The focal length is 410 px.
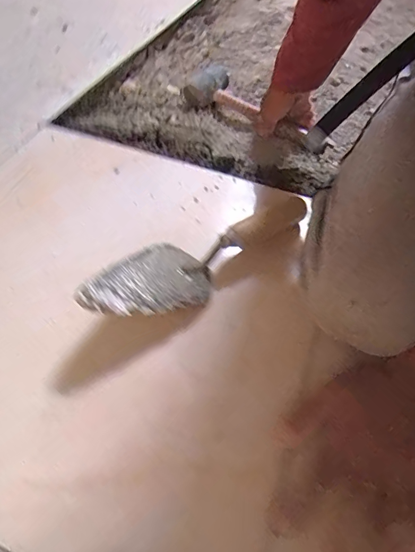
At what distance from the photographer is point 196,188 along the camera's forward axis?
581mm

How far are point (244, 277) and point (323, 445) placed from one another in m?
0.195

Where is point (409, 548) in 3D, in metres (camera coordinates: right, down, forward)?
(0.153, 0.205, 0.323)

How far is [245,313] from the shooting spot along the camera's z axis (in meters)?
0.451

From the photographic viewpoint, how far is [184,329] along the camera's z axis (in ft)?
1.439

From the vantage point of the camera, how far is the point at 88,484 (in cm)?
34.0

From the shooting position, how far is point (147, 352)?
42.0cm

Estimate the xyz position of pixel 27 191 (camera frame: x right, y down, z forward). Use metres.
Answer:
(-0.264, -0.124, 0.585)

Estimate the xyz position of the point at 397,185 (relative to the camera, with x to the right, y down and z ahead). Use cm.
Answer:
(16.9, -8.2, 36.8)

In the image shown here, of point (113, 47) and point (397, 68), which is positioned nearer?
point (397, 68)

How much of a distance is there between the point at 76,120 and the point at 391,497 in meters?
0.703

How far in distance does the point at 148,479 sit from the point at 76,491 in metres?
0.059

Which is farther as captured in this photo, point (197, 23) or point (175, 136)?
point (197, 23)

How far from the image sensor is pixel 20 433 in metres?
0.362

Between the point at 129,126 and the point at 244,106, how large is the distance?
24.6 centimetres

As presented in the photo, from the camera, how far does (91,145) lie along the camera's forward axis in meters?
0.654

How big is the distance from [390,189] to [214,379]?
0.241 metres

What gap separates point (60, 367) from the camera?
15.78 inches

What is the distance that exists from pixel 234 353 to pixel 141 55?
31.11 inches

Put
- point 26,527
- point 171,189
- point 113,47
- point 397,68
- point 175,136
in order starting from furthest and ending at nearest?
point 113,47, point 175,136, point 171,189, point 397,68, point 26,527

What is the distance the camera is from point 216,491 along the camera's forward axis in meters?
0.338

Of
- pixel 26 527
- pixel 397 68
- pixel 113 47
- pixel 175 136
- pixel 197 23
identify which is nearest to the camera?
pixel 26 527

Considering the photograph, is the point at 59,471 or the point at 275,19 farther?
the point at 275,19
